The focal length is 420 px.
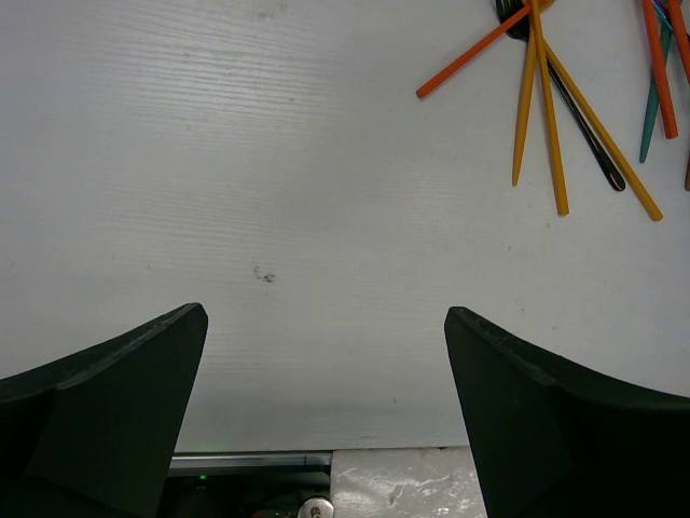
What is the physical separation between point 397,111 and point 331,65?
0.190 feet

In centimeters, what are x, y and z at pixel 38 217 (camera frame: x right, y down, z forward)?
(-20.3, -3.3, 28.0)

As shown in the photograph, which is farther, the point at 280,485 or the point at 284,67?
the point at 280,485

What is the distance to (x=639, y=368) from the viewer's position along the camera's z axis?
37.8 cm

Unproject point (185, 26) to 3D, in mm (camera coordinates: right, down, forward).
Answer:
(-104, -162, 282)

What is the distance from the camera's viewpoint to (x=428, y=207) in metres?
0.326

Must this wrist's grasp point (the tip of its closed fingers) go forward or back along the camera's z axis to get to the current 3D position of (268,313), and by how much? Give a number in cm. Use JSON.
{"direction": "forward", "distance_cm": 16.5}

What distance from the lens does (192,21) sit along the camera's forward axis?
28.2 cm

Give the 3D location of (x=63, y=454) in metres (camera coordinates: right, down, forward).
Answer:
(-0.049, 0.034, 0.074)

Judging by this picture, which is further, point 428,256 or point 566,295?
point 566,295

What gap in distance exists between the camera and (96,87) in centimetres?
27.7

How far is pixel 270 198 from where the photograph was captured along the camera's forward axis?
305mm

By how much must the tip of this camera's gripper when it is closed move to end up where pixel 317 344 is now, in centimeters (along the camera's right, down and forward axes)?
(-1.2, 4.3, 17.4)

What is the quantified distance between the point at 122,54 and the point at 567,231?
0.360 meters

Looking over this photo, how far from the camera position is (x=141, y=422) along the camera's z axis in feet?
0.337

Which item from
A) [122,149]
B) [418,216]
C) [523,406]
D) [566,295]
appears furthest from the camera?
[566,295]

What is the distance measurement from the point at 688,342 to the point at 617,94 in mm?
235

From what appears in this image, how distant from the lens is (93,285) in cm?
29.1

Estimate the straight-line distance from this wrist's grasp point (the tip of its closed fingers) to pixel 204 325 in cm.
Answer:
4.3

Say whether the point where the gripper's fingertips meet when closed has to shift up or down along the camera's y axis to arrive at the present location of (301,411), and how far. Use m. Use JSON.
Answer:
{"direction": "down", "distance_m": 0.096}

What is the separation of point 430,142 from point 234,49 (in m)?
0.156

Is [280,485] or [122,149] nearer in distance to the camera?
[122,149]

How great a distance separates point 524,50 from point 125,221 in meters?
0.325

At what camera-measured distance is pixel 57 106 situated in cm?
27.4

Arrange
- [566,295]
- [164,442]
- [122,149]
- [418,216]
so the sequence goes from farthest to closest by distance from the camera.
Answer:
[566,295], [418,216], [122,149], [164,442]

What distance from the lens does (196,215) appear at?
0.297 metres

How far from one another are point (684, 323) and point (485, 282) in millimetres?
204
